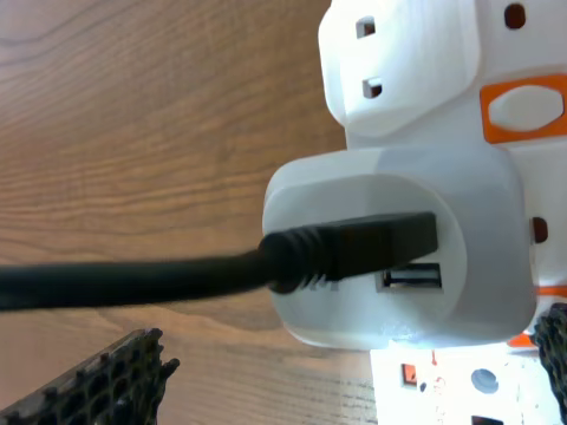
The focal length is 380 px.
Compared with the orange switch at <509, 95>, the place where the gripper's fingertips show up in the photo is lower.
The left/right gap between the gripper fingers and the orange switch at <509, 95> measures 4.4 centimeters to the right.
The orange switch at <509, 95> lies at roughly 9.7 centimeters from the camera.
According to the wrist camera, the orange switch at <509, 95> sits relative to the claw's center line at 5.8 centimeters up.
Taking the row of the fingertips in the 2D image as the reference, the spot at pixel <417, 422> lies below it.
